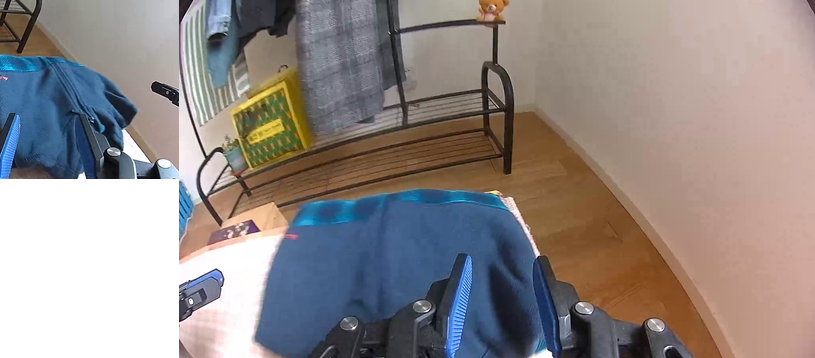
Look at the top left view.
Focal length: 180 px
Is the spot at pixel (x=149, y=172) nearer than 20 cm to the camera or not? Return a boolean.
True
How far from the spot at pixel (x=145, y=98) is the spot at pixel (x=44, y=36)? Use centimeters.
89.1 cm.
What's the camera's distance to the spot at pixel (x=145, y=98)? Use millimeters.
981 mm.
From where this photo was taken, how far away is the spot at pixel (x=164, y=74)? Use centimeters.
89.8 cm.
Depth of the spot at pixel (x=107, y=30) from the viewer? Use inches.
40.5 in.
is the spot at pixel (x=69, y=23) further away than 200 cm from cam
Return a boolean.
False
